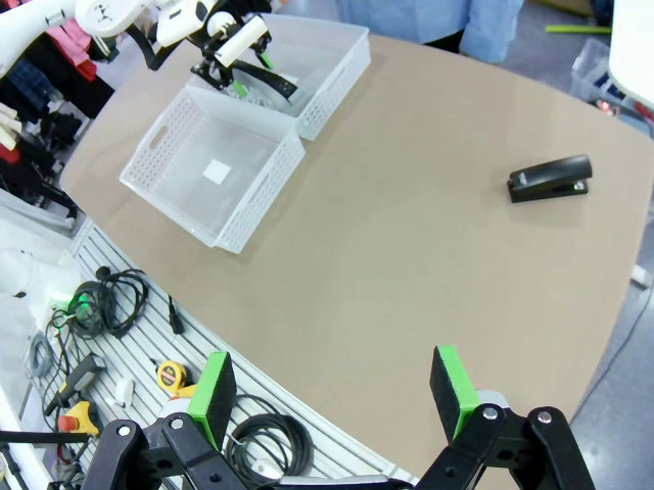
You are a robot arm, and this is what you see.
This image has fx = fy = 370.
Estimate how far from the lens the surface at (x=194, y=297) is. Around 55.7 centimetres
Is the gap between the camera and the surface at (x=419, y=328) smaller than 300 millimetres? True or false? False
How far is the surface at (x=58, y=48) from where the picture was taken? Around 126.6 centimetres
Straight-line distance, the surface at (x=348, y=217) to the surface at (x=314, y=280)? Around 9.9 centimetres
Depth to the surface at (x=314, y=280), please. Around 50.5 centimetres
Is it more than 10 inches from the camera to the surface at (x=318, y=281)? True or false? True
